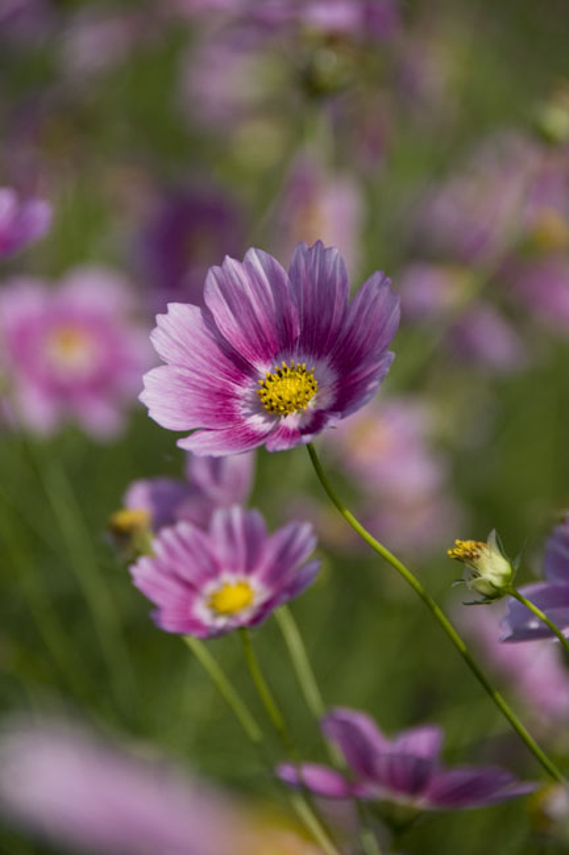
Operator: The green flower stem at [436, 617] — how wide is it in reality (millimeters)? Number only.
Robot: 2
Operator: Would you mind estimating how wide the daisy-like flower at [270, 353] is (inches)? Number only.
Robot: 2.7
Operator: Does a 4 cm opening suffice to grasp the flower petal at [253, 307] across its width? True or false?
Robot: true
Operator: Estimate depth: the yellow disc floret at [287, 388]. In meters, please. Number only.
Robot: 0.402
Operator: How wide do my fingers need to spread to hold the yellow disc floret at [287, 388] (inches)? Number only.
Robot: 0.6
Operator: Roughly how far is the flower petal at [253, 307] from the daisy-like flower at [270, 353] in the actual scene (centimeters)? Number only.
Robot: 2.1
